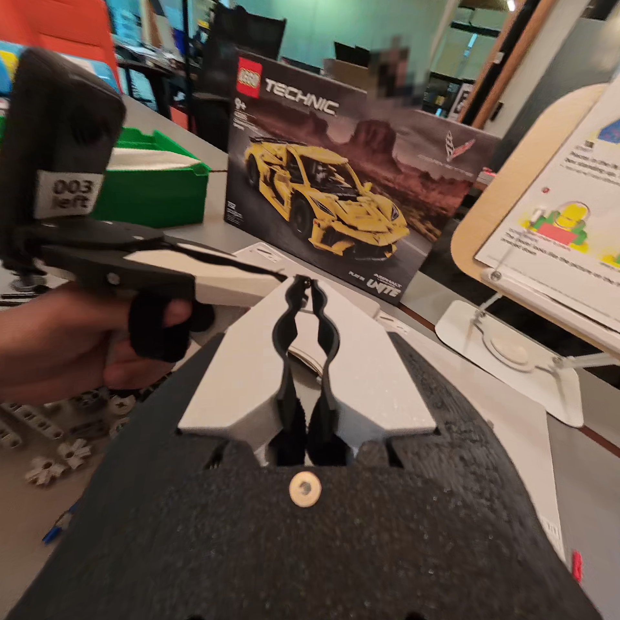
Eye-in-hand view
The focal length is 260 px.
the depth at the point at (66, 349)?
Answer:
Roughly 15.7cm from the viewpoint.
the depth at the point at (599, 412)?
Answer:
Roughly 39.3cm from the viewpoint.
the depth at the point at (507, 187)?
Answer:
Roughly 33.1cm from the viewpoint.
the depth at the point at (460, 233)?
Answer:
Roughly 36.1cm from the viewpoint.
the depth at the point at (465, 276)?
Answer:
Roughly 216.1cm from the viewpoint.
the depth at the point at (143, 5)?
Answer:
Roughly 359.8cm from the viewpoint.
